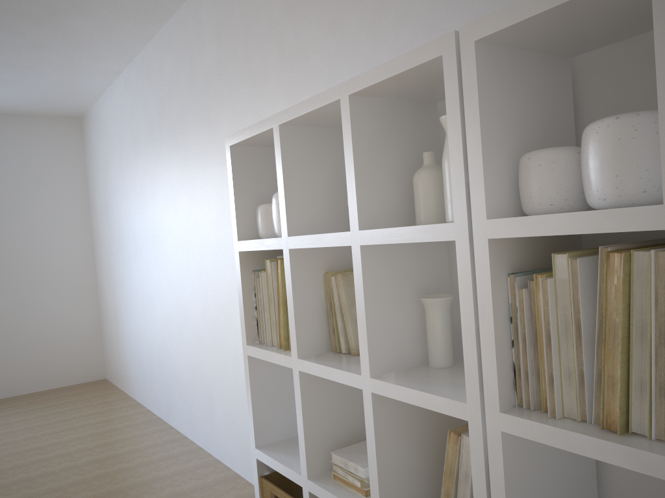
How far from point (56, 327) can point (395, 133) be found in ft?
17.5

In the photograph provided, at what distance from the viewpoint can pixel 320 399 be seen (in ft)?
6.46

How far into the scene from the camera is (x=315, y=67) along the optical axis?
2.31 meters

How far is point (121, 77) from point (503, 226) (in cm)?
429

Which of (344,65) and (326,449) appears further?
(344,65)

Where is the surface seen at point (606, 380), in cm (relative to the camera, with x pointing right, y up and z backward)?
(50, -22, -105)

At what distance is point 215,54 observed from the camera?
3109mm

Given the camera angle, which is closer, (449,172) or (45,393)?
(449,172)

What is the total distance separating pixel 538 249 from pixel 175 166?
9.76 feet

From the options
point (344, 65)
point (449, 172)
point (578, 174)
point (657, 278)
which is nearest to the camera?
point (657, 278)

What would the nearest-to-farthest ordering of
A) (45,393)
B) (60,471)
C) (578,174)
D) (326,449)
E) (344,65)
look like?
(578,174) < (326,449) < (344,65) < (60,471) < (45,393)

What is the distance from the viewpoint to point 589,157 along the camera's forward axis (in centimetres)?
105

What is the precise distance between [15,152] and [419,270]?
5.41 meters

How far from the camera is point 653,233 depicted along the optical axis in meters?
1.26

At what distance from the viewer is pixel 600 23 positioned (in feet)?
3.74

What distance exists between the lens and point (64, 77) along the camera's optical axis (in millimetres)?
4657

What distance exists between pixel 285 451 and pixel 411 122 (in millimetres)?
1318

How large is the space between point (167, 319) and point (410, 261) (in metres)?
2.96

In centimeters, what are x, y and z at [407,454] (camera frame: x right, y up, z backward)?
(22, -57, -166)

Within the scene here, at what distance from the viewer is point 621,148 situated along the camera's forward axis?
100 cm

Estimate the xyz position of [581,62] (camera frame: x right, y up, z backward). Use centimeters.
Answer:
(59, 47, -137)

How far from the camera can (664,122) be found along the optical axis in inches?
35.0

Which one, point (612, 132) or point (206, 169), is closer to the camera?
point (612, 132)
